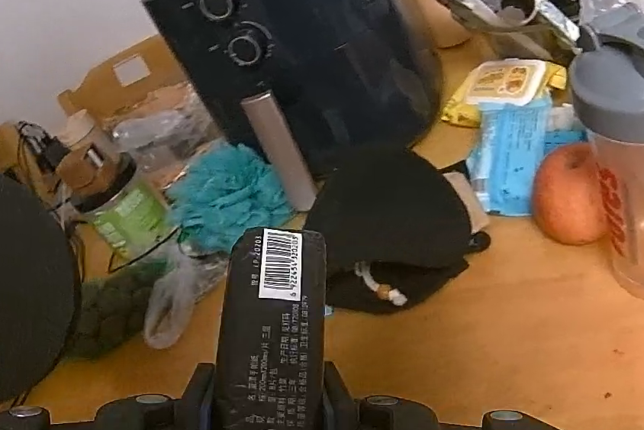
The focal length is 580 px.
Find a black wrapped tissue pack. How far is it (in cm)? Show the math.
Location: (273, 350)
Edges: (214, 377), (324, 378)
Span in pixels = sqrt((324 - 214)^2 + (378 - 377)^2) = 110 px
True span: about 2.4 cm
Distance from the camera = focal length * true span / span in pixels = 580 * 2.4 / 110 = 12.7 cm
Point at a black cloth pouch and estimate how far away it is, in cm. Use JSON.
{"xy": [388, 227], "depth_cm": 40.2}
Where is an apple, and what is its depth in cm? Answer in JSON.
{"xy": [571, 197], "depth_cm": 37.3}
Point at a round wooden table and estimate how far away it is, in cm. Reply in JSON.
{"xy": [616, 396], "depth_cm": 30.2}
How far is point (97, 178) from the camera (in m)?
0.630
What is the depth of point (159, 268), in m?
0.622
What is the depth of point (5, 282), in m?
0.251
